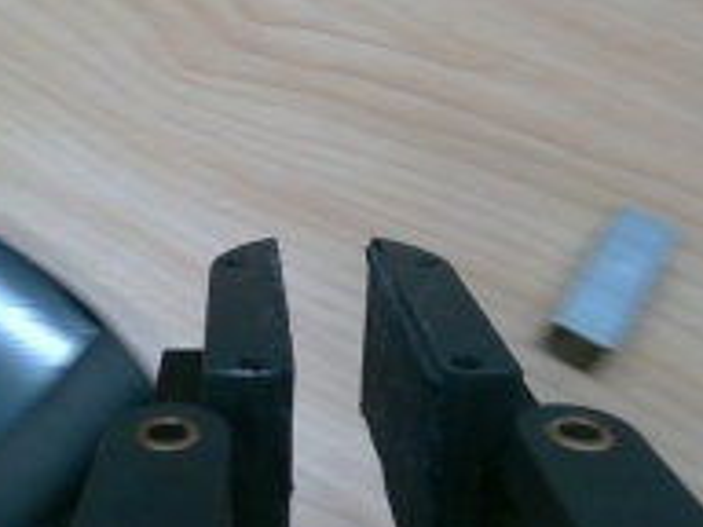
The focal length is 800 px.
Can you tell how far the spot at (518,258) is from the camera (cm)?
18.3
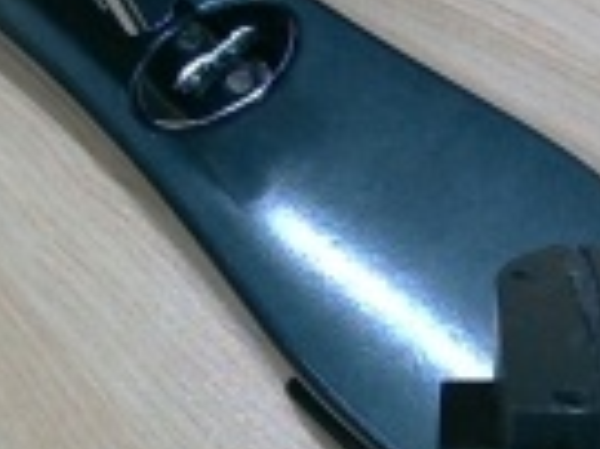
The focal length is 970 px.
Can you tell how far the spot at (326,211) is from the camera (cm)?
14.0
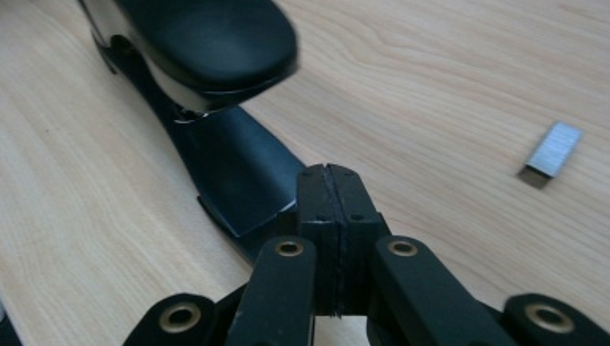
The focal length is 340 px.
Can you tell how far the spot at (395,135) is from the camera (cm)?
18.8
